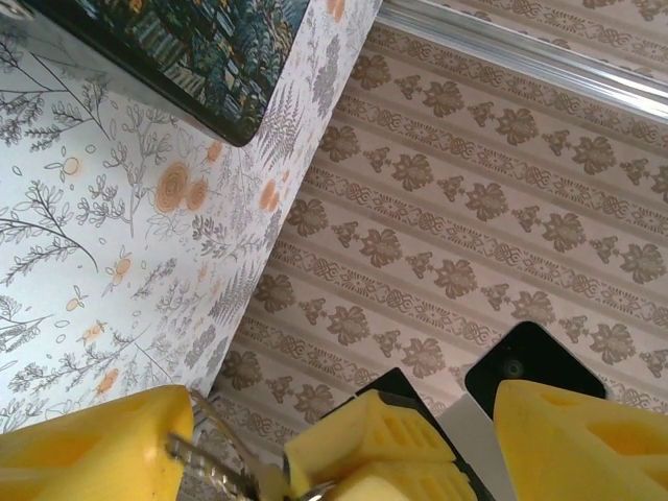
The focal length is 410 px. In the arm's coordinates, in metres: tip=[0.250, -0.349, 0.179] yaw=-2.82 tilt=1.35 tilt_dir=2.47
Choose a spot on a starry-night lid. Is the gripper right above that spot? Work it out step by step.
Starry-night lid: pixel (212, 54)
Going straight down, the gripper lands: left of the image
Offset right in the image ≈ 0.078 m
Offset up in the image ≈ -0.015 m
Image right, in the arm's axes = (cos(yaw), sin(yaw)) = (cos(-2.82), sin(-2.82)) = (-0.949, -0.316)
Image up, in the arm's axes = (-sin(yaw), cos(yaw)) = (0.316, -0.949)
Move = offset right × image right + offset up × image up = 0.078 × (-0.949, -0.316) + (-0.015) × (0.316, -0.949) = (-0.079, -0.010) m
Goal = tip + move = (0.250, -0.349) + (-0.079, -0.010) = (0.171, -0.359) m
Length of the move = √((-0.079)² + (-0.010)²) = 0.080 m
Lined up (within 0.02 m)? 0.080 ≥ 0.02, so no
